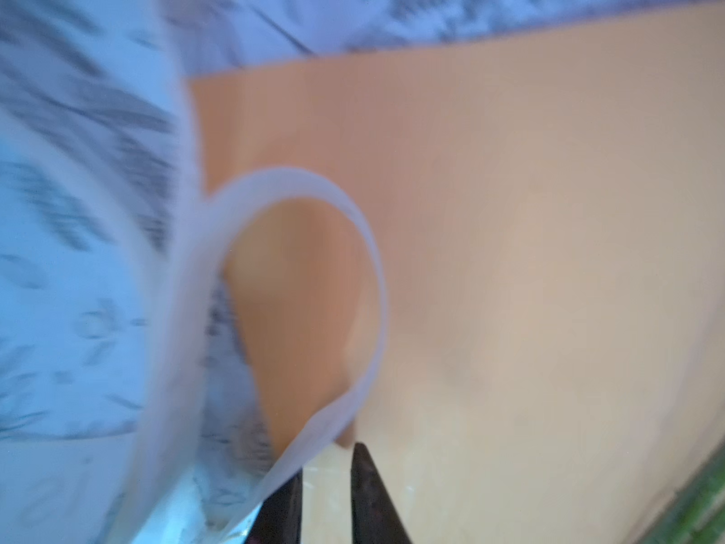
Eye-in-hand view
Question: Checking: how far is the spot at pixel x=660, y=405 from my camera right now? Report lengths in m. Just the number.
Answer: 0.173

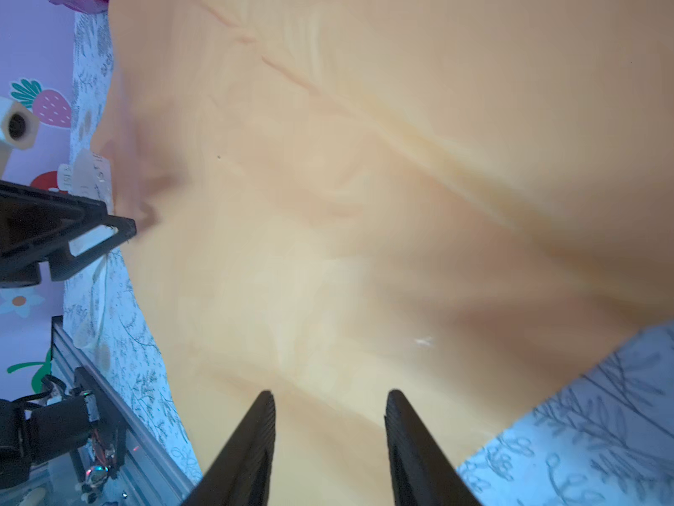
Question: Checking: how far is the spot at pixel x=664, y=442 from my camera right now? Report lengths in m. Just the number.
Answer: 0.092

